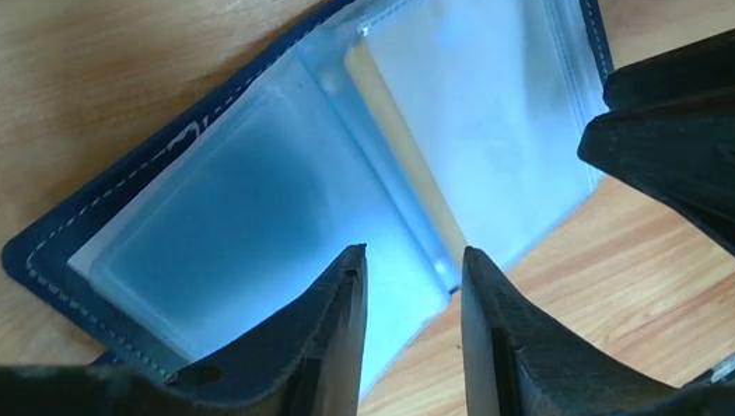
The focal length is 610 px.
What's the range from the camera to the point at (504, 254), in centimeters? I'd say 18.6 centimeters.
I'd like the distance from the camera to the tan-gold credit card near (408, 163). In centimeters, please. The tan-gold credit card near (408, 163) sits about 15.7 centimeters away.
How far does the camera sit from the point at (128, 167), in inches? Somewhere near 5.3 inches.
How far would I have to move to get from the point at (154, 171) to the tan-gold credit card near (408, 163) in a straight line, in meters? 0.061 meters or so.
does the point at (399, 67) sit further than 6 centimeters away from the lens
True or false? true
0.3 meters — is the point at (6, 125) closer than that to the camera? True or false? true
